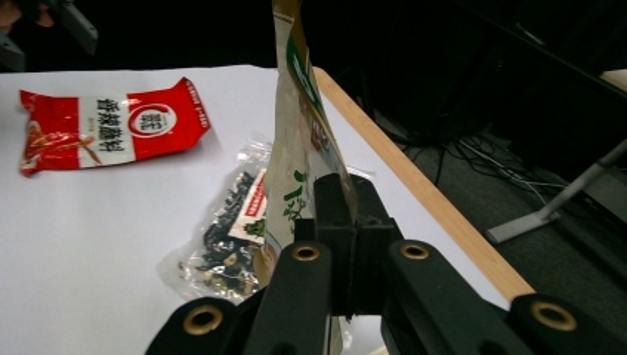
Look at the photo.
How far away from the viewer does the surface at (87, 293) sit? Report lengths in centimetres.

The depth is 28.8 cm.

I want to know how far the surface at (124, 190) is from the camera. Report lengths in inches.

Around 14.7 in.

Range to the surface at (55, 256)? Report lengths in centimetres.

Close to 30.5 cm.

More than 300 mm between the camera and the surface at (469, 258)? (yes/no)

yes

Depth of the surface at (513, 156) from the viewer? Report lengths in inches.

75.2 in or so.

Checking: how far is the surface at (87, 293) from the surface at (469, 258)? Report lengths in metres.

0.432 m or so.

